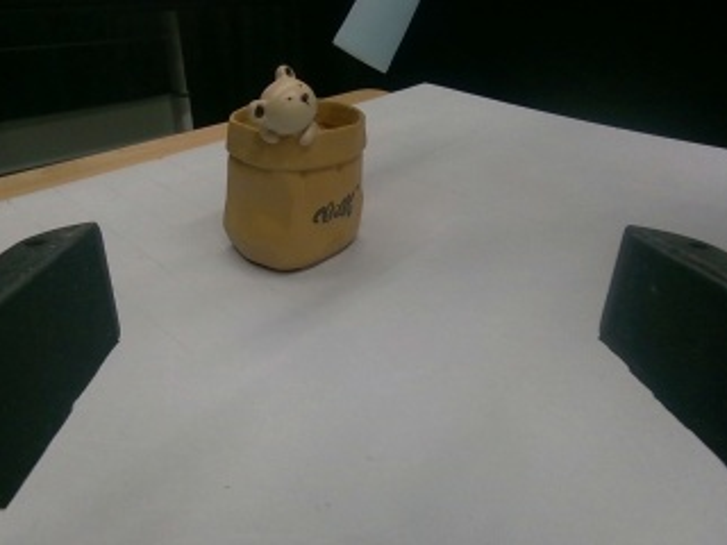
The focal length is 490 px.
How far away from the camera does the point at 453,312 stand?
0.257 meters

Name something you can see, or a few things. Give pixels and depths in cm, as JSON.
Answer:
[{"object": "cup", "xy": [294, 191], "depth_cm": 25.2}, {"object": "bear", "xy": [280, 103], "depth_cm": 22.2}]

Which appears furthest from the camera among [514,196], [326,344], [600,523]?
[514,196]

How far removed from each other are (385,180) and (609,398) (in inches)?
9.46

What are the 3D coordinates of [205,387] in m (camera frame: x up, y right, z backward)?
(-0.048, -0.066, -0.202)

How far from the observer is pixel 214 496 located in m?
0.162

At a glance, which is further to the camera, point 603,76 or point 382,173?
point 603,76

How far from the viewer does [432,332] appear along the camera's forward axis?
0.242 meters

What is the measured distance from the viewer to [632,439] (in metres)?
0.196

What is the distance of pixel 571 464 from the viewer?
18.4 cm

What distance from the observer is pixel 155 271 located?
0.271 meters

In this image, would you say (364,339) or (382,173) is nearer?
(364,339)

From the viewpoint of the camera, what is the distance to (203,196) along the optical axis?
1.167ft

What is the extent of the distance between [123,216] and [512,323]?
25.4 centimetres

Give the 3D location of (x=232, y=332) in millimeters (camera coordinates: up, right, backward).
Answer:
(-29, -62, -232)

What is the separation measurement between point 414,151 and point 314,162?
229 millimetres

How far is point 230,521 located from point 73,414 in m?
0.080

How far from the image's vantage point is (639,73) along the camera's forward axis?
622 mm
